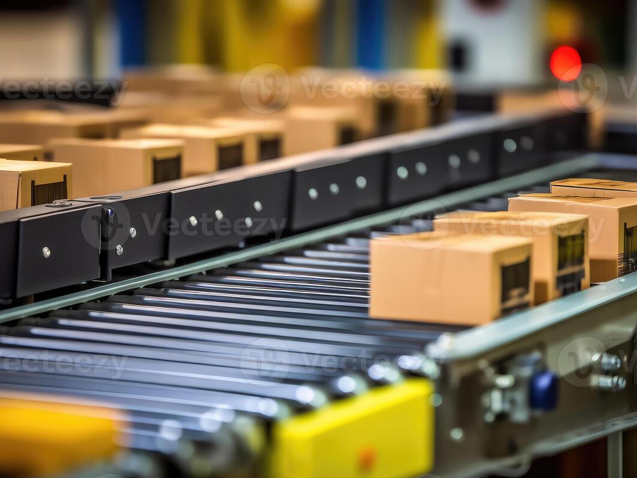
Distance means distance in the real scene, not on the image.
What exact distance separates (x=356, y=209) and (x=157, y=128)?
927mm

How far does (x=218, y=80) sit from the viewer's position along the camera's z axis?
7916 mm

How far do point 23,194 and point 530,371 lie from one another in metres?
1.66

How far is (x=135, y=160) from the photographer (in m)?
3.86

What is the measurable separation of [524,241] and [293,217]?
138cm

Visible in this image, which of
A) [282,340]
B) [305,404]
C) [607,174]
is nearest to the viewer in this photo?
[305,404]

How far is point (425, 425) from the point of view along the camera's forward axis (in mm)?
2186

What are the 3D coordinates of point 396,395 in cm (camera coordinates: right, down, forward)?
(15, 30, 212)

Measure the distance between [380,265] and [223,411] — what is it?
733mm

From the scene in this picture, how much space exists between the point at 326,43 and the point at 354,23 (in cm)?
36

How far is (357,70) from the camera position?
1115 centimetres

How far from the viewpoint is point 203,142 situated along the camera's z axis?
4.30 m

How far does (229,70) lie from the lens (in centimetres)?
1208

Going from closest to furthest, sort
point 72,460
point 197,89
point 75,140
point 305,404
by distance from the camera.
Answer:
point 72,460, point 305,404, point 75,140, point 197,89

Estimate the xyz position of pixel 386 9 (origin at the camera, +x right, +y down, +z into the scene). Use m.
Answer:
(0.69, -2.31, 11.24)

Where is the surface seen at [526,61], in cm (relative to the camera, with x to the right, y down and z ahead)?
(176, -150, 946)

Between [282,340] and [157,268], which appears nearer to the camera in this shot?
[282,340]

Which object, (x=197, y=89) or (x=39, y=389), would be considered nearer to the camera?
(x=39, y=389)

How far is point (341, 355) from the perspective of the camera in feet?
7.98

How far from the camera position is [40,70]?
11.3 metres

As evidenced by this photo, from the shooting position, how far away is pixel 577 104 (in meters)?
6.43

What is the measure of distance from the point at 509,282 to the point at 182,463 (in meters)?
1.05

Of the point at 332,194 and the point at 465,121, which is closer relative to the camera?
the point at 332,194
